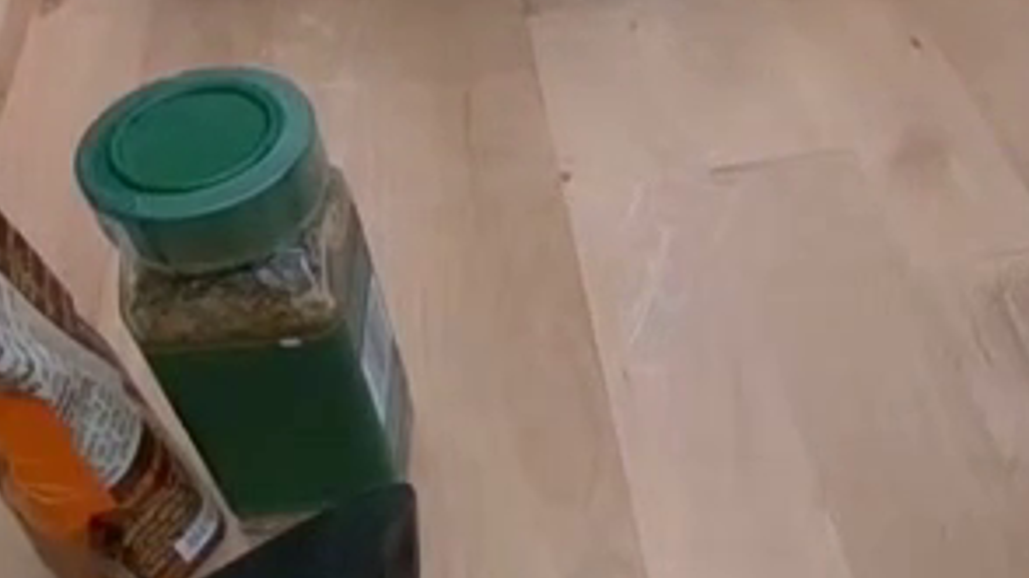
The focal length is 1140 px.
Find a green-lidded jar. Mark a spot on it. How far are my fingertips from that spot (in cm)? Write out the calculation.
Where the fingertips would meet: pixel (747, 527), depth: about 10.9 cm
Green-lidded jar: pixel (239, 296), depth: about 21.8 cm
Ahead = object depth - fingertip depth = 21.8 - 10.9 = 10.9 cm
Right of the fingertips: about -8.7 cm
Down from the fingertips: about -2.6 cm
Total distance = sqrt(ahead^2 + right^2 + down^2) = sqrt(10.9^2 + (-8.7)^2 + (-2.6)^2) = 14.2 cm
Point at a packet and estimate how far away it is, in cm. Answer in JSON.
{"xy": [19, 404], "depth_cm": 20.8}
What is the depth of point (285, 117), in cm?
21.7
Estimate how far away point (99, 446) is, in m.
0.23
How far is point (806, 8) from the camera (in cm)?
42.1
